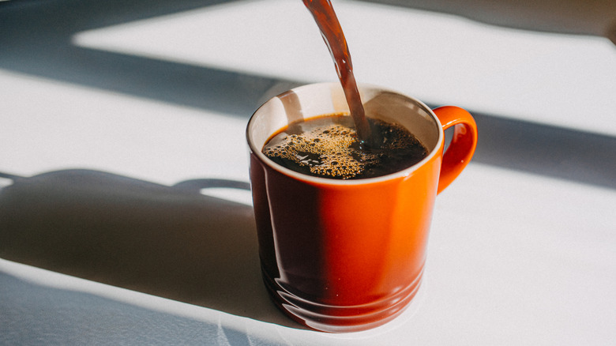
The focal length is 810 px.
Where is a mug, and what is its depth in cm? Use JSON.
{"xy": [351, 218], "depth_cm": 34.3}
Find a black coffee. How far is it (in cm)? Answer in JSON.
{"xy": [343, 148], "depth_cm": 40.0}
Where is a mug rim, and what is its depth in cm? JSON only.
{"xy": [334, 180], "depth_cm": 33.5}
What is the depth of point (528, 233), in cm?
44.0
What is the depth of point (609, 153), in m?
0.501
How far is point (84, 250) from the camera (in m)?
0.423
